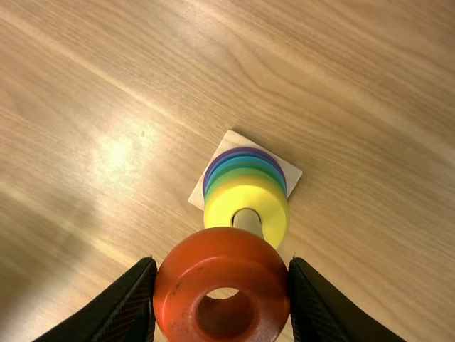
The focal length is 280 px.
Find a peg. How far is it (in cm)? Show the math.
Position in the image: (247, 221)
Endpoints: (234, 215), (261, 226)
Size in the image = √((261 - 234)² + (226 - 215)²) = 29 px
True size ≈ 1.6 cm
Distance = focal length · true size / size in the image = 280 · 1.6 / 29 = 15.4 cm
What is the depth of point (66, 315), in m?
0.320
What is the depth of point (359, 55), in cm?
26.9
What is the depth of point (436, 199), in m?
0.282
